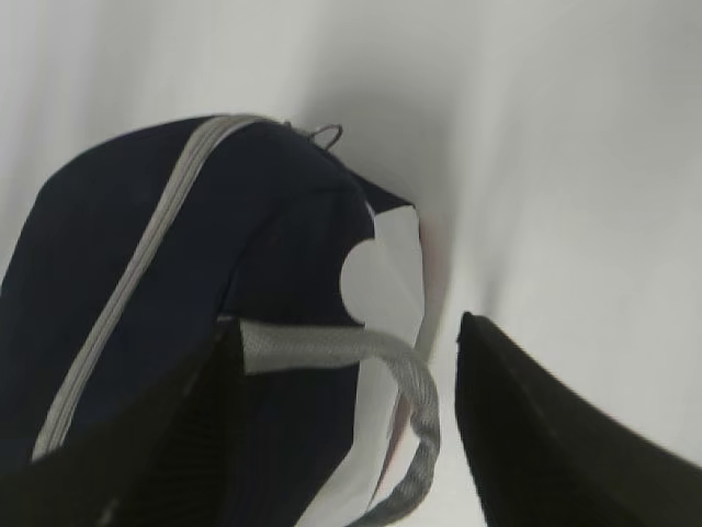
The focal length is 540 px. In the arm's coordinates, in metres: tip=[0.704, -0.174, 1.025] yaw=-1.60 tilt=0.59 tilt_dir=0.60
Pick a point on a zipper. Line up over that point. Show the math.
Zipper: pixel (217, 129)
Spot straight below the gripper: (478, 296)
Gap right in the picture ≈ -0.077 m
Gap up in the picture ≈ 0.074 m
Picture right, in the arm's axes = (cos(yaw), sin(yaw)) = (cos(-1.60), sin(-1.60)) = (-0.029, -1.000)
Picture up, in the arm's axes = (-sin(yaw), cos(yaw)) = (1.000, -0.029)
Move = gap right × picture right + gap up × picture up = -0.077 × (-0.029, -1.000) + 0.074 × (1.000, -0.029) = (0.076, 0.075) m
Goal = tip + move = (0.704, -0.174) + (0.076, 0.075) = (0.780, -0.099) m
Length of the move = √(0.076² + 0.075²) = 0.107 m
Lined up before the move (within 0.02 m)? 0.107 ≥ 0.02, so no
